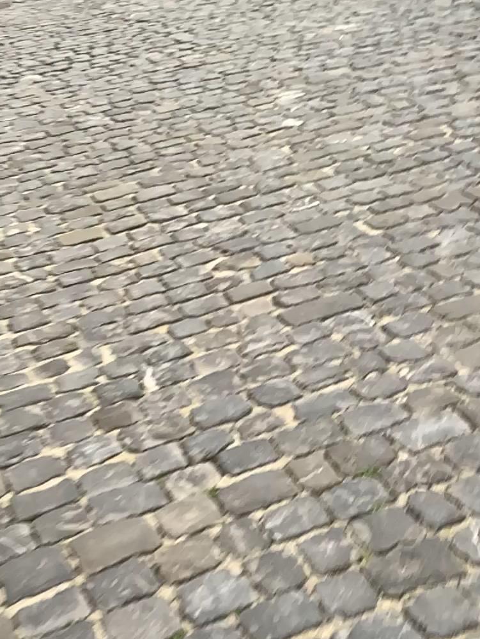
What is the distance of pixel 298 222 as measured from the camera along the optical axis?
3.72 m

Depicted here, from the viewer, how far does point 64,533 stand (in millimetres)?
2224

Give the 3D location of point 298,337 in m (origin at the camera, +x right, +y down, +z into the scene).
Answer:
(0.17, 0.05, 2.89)

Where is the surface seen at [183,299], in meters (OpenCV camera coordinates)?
(-0.18, -0.06, 3.23)

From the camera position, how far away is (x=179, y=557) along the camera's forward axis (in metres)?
2.10

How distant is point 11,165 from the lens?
5010 millimetres

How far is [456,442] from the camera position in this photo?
234 cm

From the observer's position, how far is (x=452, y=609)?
1861mm

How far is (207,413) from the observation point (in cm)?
258

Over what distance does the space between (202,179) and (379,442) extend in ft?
7.26

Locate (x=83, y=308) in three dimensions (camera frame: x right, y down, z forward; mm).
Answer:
(-498, -34, 3263)

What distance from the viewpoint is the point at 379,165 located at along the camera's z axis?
4203 millimetres

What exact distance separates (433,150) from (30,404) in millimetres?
2246

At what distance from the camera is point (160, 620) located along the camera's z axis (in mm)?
1936
